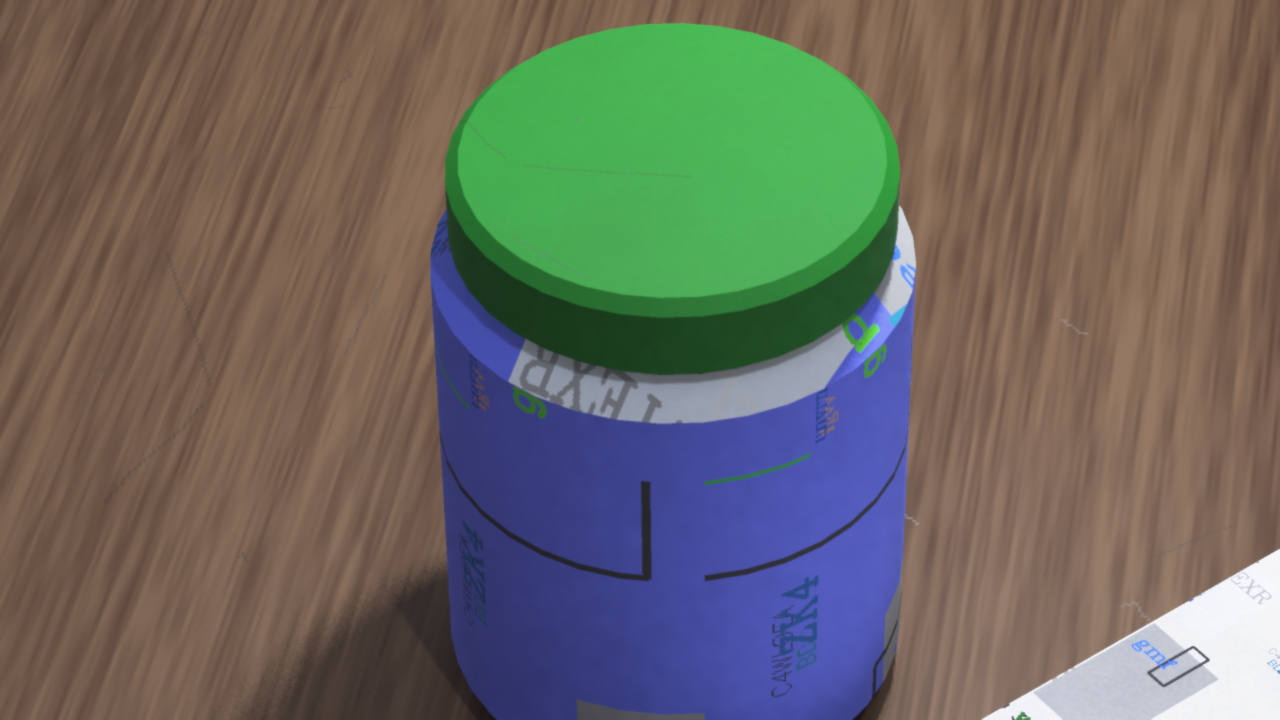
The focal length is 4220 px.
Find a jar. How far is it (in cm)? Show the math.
Position in the image: (673, 382)
Endpoints: (436, 371), (910, 371)
Size in pixels = 910 − 436 = 474 px
True size ≈ 7.2 cm
Depth = focal length × true size ÷ size in pixels = 4220 × 7.2 ÷ 474 = 64.1 cm
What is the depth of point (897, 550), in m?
0.666
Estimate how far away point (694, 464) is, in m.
0.617
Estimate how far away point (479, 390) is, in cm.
62.6
